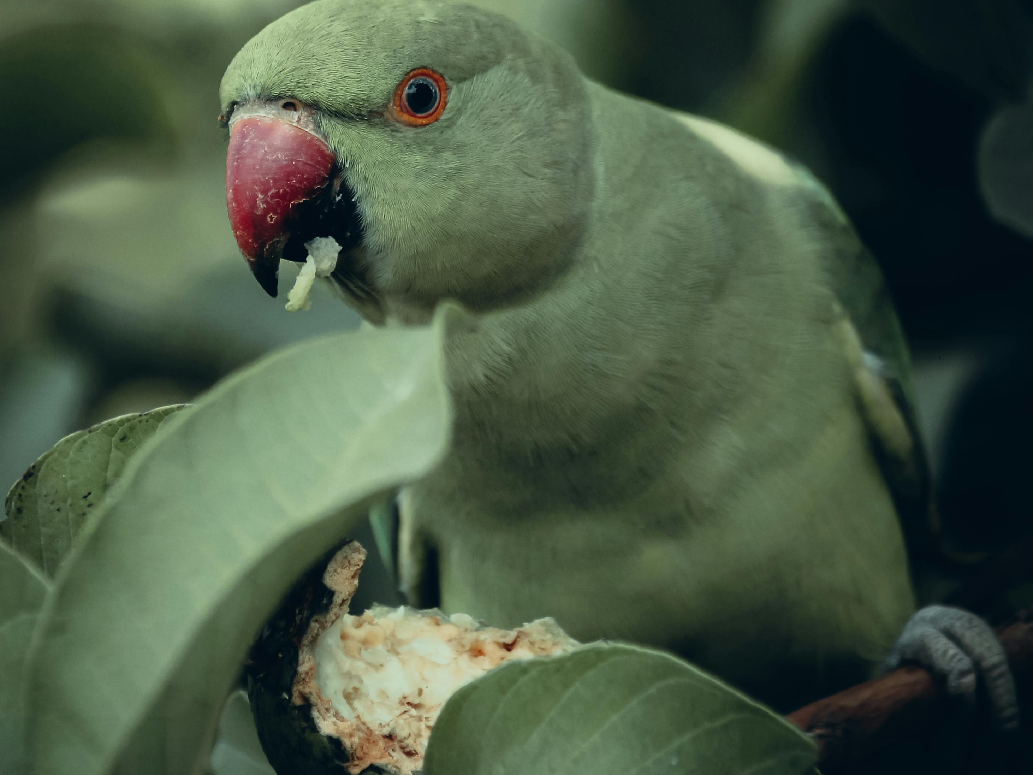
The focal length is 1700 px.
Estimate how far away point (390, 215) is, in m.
0.306
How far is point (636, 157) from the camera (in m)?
0.336
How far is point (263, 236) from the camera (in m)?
0.299
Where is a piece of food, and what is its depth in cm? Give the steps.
Pixel: (367, 681)
Edges: (257, 732), (547, 619)
Size in the image = √((547 - 257)² + (732 - 619)²) = 311 px
True size ≈ 4.4 cm
Depth = focal length × true size / size in the image = 1700 × 4.4 / 311 = 24.1 cm
